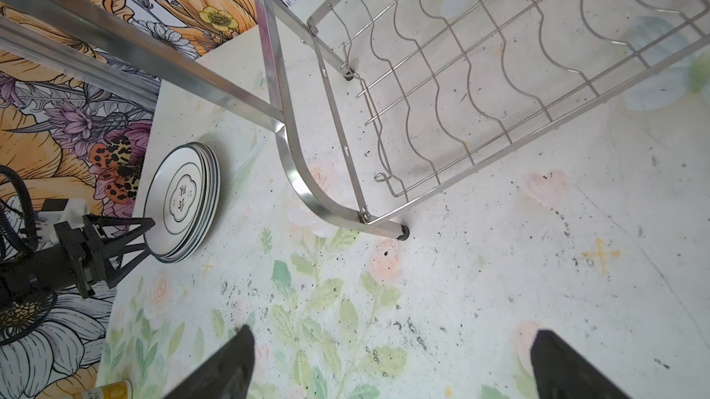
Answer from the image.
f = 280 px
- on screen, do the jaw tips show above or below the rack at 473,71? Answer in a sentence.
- In the photo, the jaw tips are below the rack at 473,71.
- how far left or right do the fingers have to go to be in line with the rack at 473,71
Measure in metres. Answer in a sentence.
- With respect to the gripper tips, the lateral displacement of the rack at 473,71 is 0.093 metres to the right.
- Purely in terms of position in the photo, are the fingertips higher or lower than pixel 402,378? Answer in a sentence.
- The fingertips are higher in the photo.
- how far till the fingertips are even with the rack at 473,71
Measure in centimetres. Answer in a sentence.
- The axial distance from the jaws to the rack at 473,71 is 27.3 centimetres.
